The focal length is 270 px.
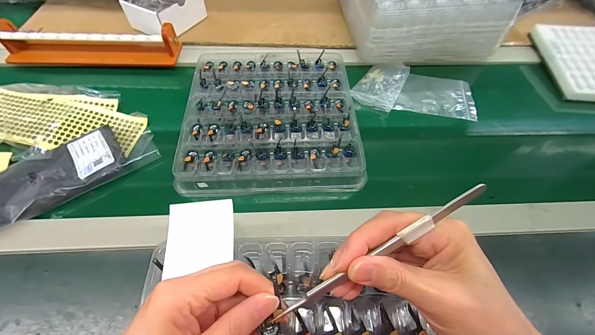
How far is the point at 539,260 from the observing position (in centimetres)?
34.1

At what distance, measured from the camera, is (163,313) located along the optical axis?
0.155 m

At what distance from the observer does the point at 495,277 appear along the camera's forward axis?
16.9 cm

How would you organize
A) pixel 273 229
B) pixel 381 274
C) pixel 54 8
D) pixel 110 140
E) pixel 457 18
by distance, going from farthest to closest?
pixel 54 8
pixel 457 18
pixel 110 140
pixel 273 229
pixel 381 274

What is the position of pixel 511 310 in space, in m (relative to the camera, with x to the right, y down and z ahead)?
(0.127, 0.085, 0.162)

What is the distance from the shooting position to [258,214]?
13.73 inches

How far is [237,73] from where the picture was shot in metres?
0.468

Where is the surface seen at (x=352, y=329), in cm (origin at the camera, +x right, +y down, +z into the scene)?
(4.7, 13.8, 23.3)

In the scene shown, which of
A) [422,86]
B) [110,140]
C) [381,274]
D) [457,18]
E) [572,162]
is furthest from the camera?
[572,162]

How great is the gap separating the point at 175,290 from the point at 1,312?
0.284 meters

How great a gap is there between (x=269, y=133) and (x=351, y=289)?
0.886ft

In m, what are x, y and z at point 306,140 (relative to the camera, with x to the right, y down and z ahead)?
(0.013, -0.039, 0.395)

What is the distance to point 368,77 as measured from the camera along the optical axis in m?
0.503

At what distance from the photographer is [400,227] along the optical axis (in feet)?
0.541

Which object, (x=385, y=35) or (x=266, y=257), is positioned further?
(x=385, y=35)

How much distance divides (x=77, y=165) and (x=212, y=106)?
19.9cm

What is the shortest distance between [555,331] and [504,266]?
0.077 m

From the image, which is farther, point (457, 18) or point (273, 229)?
point (457, 18)

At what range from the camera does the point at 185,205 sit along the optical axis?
26.4 centimetres

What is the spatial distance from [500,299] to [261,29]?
58.3 centimetres

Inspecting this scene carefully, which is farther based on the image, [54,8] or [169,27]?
[54,8]

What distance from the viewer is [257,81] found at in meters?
0.459

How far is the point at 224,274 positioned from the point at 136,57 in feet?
1.562
